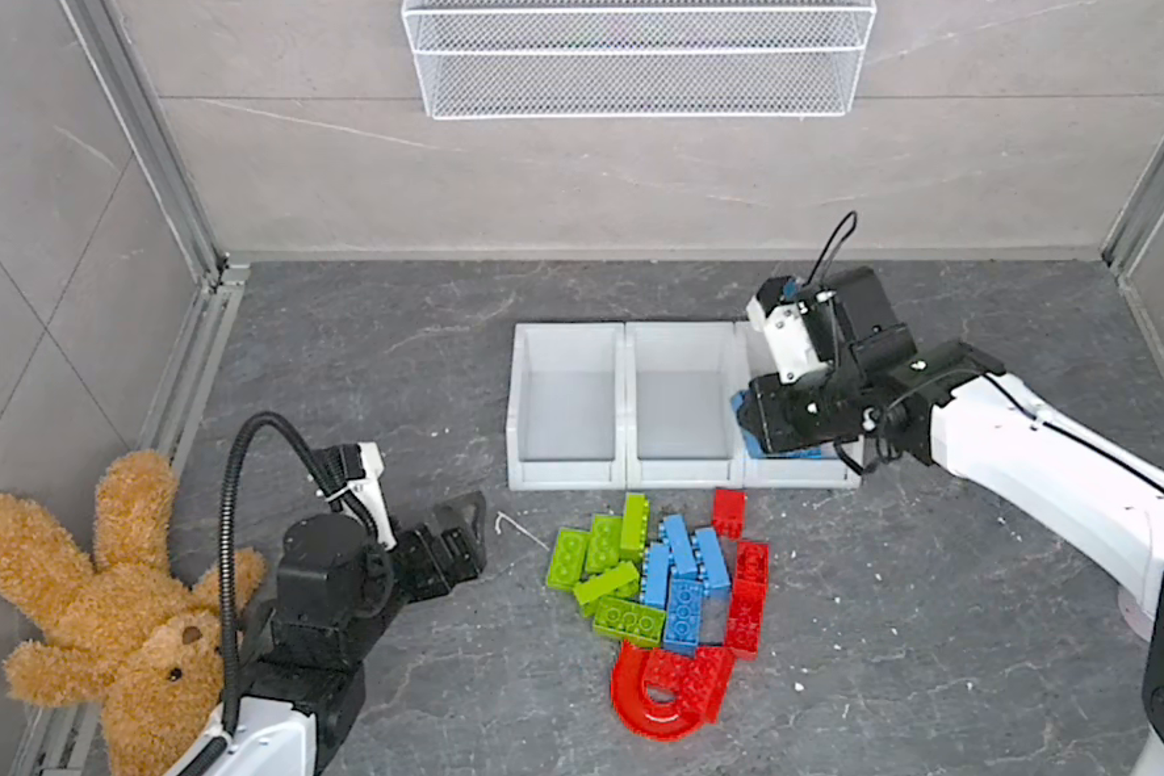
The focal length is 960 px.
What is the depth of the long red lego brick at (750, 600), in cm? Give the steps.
Physical span: about 11.7 cm
Edge pixels: (745, 661), (754, 539)
Span in the image = sqrt((754 - 745)^2 + (661 - 539)^2) = 122 px
Depth = focal length * physical span / span in the image = 960 * 11.7 / 122 = 92.1 cm
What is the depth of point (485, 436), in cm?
106.1
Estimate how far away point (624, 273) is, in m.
1.221
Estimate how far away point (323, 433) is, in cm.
107.1
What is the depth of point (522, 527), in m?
0.986
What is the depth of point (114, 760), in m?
0.773
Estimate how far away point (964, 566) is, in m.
0.960
